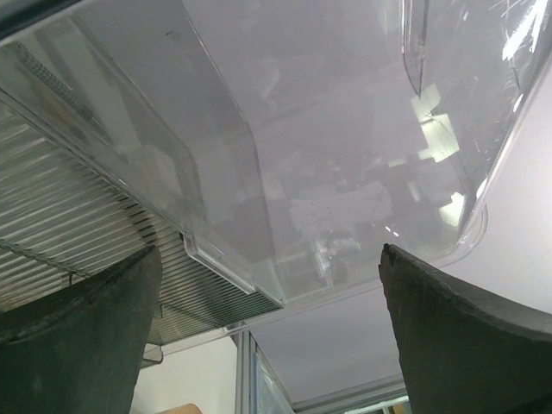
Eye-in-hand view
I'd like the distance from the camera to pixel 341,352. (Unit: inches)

around 28.3 in

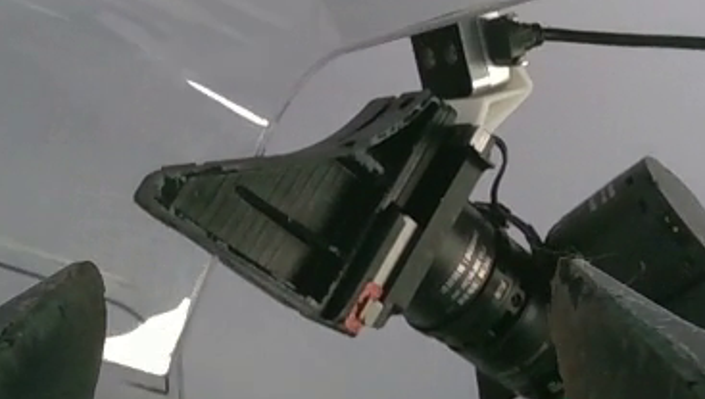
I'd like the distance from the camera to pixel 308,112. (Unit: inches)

around 21.9 in

